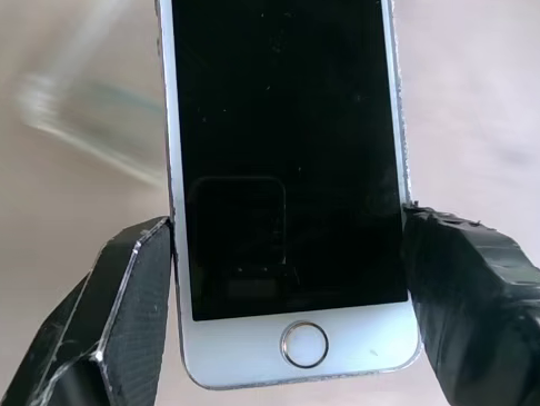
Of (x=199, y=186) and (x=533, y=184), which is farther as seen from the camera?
(x=533, y=184)

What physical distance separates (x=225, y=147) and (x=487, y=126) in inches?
4.92

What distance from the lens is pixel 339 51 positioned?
0.101 metres

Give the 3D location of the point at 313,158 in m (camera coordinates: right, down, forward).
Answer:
(0.010, -0.010, 0.098)

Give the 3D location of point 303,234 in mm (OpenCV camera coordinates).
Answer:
(7, 7, 97)

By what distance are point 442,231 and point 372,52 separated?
4.5cm

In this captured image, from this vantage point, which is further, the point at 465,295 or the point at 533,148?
the point at 533,148

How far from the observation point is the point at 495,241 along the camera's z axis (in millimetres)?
74

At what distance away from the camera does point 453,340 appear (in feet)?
0.252

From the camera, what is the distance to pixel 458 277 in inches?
2.99

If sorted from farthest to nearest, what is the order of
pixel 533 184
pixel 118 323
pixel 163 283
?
pixel 533 184 > pixel 163 283 > pixel 118 323

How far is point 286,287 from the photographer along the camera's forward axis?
0.096m

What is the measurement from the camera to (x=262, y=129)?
0.320 ft

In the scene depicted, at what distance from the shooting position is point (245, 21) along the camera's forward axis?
9.9 cm

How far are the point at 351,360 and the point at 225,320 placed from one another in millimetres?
29

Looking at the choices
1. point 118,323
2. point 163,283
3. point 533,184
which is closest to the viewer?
point 118,323

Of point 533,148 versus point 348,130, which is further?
point 533,148

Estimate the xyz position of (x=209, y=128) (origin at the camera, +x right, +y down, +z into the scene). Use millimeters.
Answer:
(-13, -17, 97)

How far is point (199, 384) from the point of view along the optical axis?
0.307 feet

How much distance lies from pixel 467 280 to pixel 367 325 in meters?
0.030

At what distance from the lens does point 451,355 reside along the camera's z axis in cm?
7.8

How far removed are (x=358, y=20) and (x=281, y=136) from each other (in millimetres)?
33

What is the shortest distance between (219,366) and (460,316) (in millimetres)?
49
